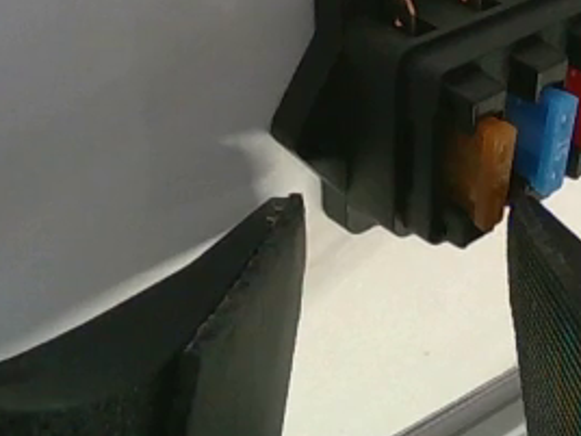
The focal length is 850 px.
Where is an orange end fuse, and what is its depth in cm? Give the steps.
Pixel: (480, 170)
Edges: (446, 168), (510, 177)
Apparent span = √((510 - 446)² + (177 - 168)²) = 65 px
Physical span ≈ 1.0 cm
Depth = focal length × physical span / apparent span = 850 × 1.0 / 65 = 13.1 cm
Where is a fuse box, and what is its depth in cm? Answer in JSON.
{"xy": [460, 24], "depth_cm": 13.9}
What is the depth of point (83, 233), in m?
0.131
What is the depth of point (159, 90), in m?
0.130
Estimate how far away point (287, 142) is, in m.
0.148
